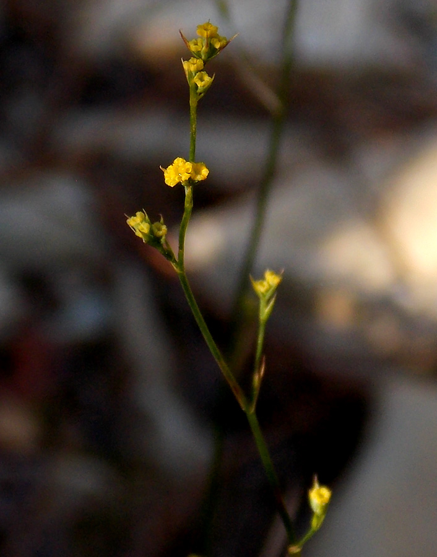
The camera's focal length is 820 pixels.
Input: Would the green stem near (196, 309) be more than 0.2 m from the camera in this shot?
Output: No.
